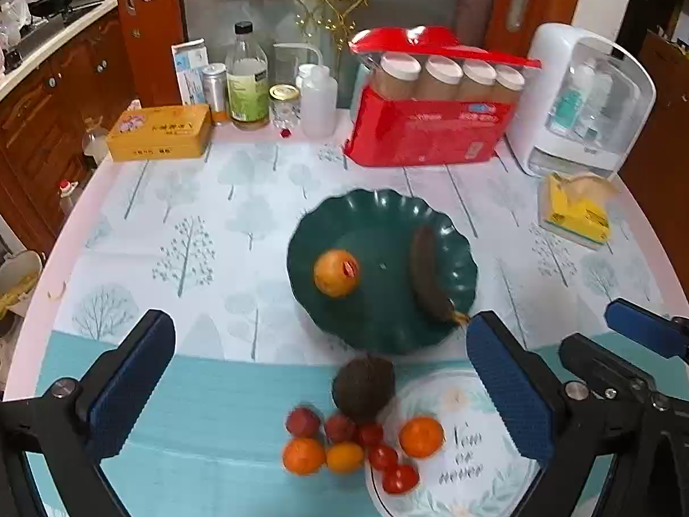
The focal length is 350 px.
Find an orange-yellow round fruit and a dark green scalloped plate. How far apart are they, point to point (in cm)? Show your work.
Orange-yellow round fruit: pixel (335, 272), depth ~ 37.4 cm
Dark green scalloped plate: pixel (380, 318), depth ~ 38.8 cm
Gap across the image ~ 7.8 cm
Depth gap = 38.8 - 37.4 = 1.4 cm
Total distance = sqrt(gap across the image**2 + depth gap**2) = sqrt(7.8**2 + 1.4**2) = 7.9 cm
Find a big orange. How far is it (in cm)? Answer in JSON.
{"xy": [421, 437], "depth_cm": 27.3}
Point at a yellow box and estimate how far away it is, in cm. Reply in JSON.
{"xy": [161, 132], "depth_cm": 54.1}
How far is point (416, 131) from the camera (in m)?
0.504
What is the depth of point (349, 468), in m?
0.264
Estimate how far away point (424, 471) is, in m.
0.275
